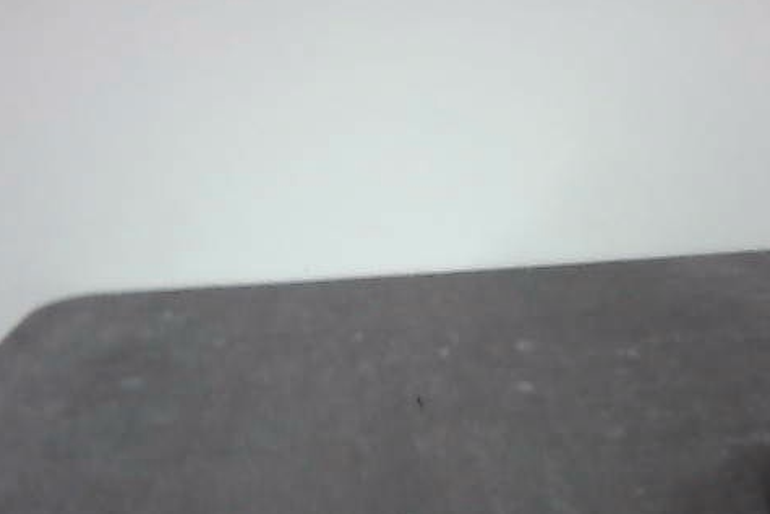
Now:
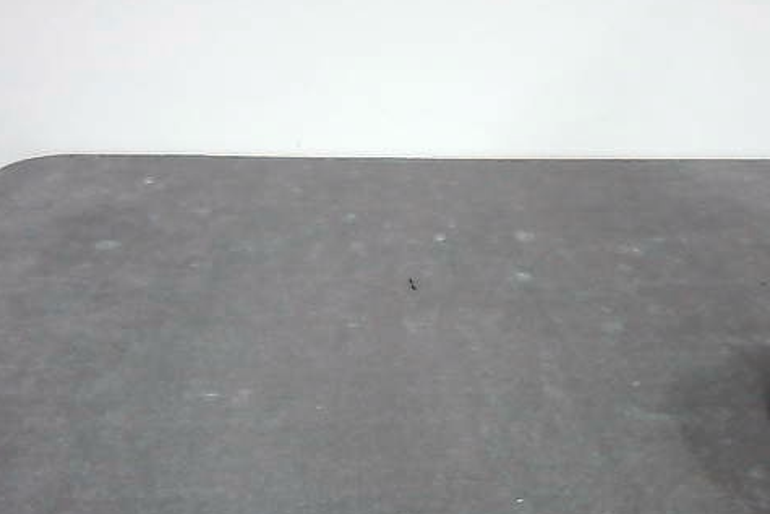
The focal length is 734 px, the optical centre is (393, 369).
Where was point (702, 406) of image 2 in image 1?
[706, 511]
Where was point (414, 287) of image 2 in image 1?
[421, 405]
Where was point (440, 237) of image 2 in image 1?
[444, 352]
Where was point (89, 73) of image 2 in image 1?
[112, 221]
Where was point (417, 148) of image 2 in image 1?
[418, 265]
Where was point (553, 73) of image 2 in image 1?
[540, 189]
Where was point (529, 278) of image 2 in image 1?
[531, 388]
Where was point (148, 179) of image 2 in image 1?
[168, 314]
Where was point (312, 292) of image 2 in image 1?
[325, 417]
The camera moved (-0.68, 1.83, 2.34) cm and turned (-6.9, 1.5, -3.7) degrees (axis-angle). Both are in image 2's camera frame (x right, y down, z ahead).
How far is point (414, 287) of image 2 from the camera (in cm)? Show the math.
Match in image 1: (421, 405)
Lens distortion: small
With the camera's turn undone = (421, 405) rotated by (6.9, -1.5, 3.7) degrees = (402, 318)
Disparity in y = 318 - 287 = 31 px
Pixels from centre = 318 - 369 = -51 px
Depth = (focal length * move down - pixels from centre * move ahead) / disparity = (734 * 1.83 - (-51) * 2.34) / 31 = (1343.22 - (-119.34)) / 31 = 1462.56 / 31 = 47.2 cm
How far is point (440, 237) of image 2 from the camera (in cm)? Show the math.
Match in image 1: (444, 352)
Lens distortion: small
With the camera's turn undone = (444, 352) rotated by (6.9, -1.5, 3.7) degrees = (429, 266)
Disparity in y = 266 - 237 = 29 px
Pixels from centre = 266 - 369 = -103 px
Depth = (focal length * move down - pixels from centre * move ahead) / disparity = (734 * 1.83 - (-103) * 2.34) / 29 = (1343.22 - (-241.02)) / 29 = 1584.24 / 29 = 54.6 cm
